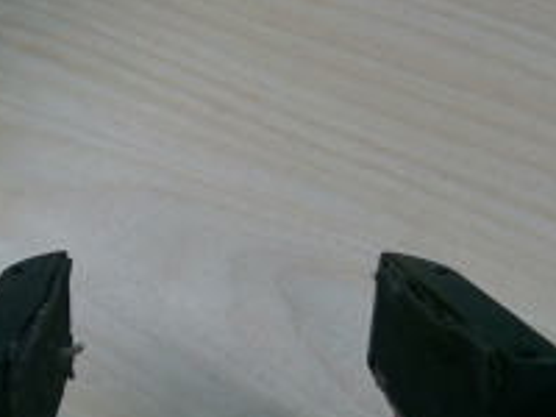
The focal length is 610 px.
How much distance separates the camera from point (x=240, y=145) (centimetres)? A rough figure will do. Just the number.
17

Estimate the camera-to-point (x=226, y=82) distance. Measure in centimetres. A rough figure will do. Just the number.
18

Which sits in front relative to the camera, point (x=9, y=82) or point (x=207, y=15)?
point (x=9, y=82)

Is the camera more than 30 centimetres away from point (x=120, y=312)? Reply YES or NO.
NO

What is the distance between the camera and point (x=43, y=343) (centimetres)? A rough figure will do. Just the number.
7

